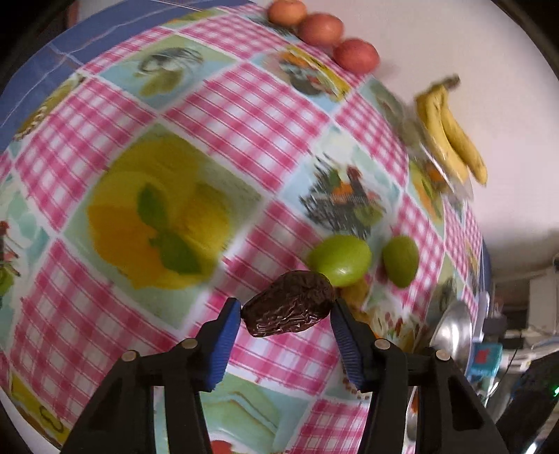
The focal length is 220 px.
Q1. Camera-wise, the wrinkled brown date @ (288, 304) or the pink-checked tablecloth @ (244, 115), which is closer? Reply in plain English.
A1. The wrinkled brown date is closer.

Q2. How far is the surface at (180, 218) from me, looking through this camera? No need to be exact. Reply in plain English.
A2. Depth: 0.13 m.

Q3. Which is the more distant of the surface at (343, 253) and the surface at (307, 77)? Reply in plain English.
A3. The surface at (307, 77), it's more distant.

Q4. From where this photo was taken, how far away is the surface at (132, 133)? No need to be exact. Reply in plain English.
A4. About 0.12 m from the camera.

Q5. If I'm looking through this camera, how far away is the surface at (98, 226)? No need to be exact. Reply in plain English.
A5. Roughly 0.11 m.

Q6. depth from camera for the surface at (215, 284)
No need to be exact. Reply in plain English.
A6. Looks like 0.14 m.

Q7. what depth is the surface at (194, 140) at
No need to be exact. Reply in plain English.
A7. I'd say 0.14 m.

